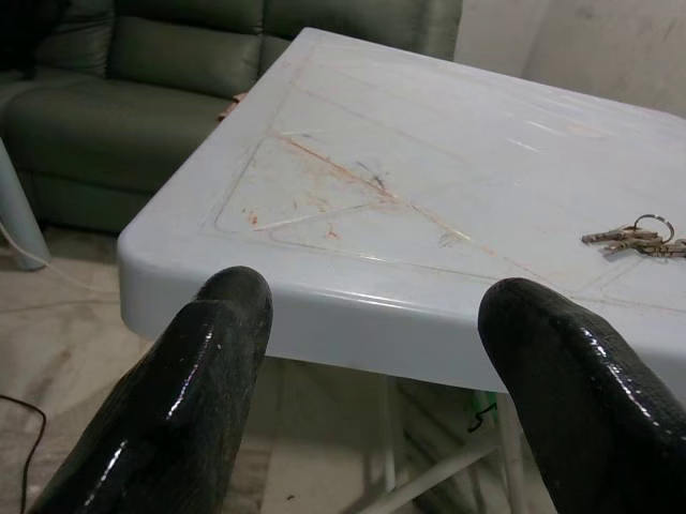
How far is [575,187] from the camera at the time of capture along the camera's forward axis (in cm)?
35.9

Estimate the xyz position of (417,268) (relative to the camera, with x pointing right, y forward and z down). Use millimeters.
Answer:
(34, 208, 6)

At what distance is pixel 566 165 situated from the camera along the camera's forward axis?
1.361 feet

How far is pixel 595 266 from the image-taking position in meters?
0.248

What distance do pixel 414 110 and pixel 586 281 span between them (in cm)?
30.0

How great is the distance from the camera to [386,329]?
193 millimetres

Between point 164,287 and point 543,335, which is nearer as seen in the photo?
point 543,335

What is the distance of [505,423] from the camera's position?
0.555 meters

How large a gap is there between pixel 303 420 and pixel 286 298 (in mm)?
880

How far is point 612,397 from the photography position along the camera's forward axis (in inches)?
2.43

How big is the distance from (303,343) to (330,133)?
20.6 cm

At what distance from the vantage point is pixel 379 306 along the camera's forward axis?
187 millimetres

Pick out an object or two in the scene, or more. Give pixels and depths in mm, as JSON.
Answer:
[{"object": "keys", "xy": [638, 233], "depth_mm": 287}]

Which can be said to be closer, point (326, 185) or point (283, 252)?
point (283, 252)

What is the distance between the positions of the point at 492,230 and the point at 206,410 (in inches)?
9.02

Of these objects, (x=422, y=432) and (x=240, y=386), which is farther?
(x=422, y=432)

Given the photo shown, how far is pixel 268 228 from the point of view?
0.210 m

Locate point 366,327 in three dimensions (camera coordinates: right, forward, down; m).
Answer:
(0.008, 0.192, 0.031)
